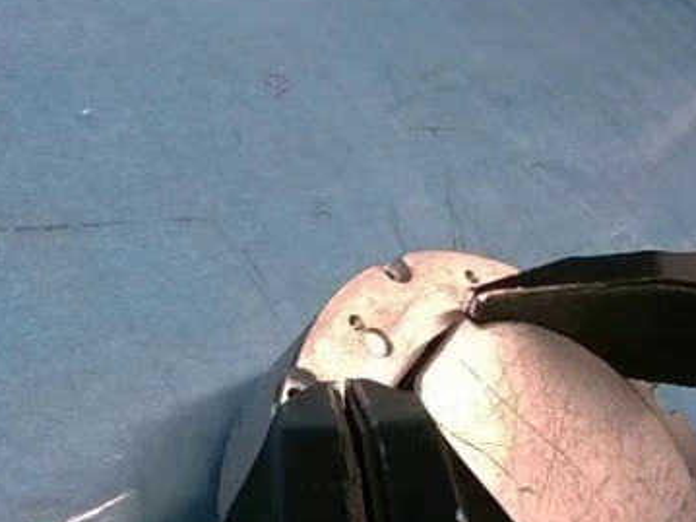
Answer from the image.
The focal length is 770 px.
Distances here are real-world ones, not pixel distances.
**Checking: how far is the spot at <47, 261> from the spot at <349, 328>? Round it.**
7cm

**Which is closer to where the photo was taken from, the spot at <361, 84> or the spot at <349, 328>?**
the spot at <349, 328>

**is the spot at <86, 181> closer than 20cm to the camera**
yep

**What distance separates the spot at <146, 162> from the spot at <361, 84>? Round it.**
10cm

**Which one is more distant from the lens: the spot at <10, 257> or the spot at <146, 162>?**
the spot at <146, 162>

**Check: the spot at <47, 261> nearer than 24cm to camera?**
yep

**What's the camera depth reading for the spot at <295, 109>? Round it.**
23cm

**How far is the spot at <10, 257> to the spot at <86, 181>? Round it.**
3cm

